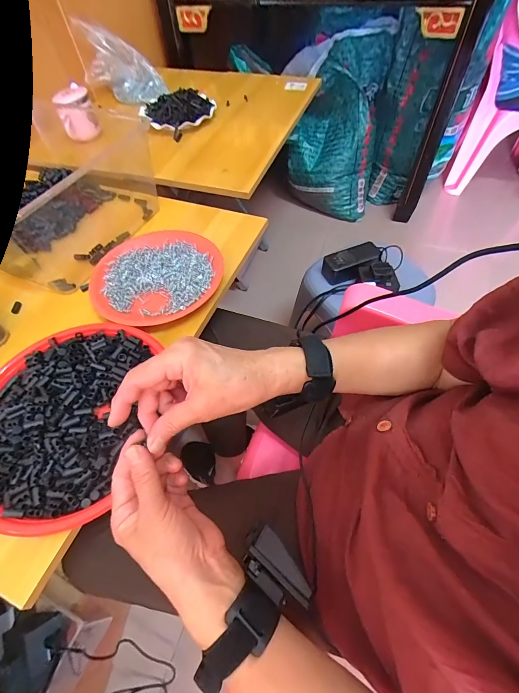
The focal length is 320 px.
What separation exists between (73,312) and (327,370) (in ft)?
1.337

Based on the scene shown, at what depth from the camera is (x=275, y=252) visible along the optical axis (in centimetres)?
150.6

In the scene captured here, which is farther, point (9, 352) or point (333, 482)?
point (9, 352)

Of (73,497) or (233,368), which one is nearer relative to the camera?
(233,368)

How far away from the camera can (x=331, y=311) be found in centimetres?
73.3

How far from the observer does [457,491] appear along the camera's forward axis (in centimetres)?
22.4

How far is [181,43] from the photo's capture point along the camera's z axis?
105.5 cm

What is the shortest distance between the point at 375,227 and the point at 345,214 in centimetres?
14.0

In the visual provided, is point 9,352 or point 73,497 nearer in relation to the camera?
point 73,497

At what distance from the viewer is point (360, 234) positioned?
137.8cm

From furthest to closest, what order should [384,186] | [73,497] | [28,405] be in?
[384,186]
[28,405]
[73,497]

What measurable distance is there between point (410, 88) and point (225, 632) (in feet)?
4.898

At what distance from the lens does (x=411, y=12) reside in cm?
89.6

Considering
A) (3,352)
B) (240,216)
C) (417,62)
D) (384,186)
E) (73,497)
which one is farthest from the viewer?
(384,186)

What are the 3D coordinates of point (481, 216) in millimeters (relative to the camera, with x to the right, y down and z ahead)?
(990, -578, 1433)

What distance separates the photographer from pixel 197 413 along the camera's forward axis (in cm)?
26.0

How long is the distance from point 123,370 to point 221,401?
193mm

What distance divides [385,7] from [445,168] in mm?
614

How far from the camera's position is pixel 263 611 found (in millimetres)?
242

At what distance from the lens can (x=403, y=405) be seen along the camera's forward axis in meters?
0.315

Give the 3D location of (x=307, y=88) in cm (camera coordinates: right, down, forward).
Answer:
(13.9, -74.0, 92.2)

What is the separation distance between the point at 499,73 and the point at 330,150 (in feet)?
2.026

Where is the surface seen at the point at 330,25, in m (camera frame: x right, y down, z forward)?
(0.226, -1.012, 1.014)
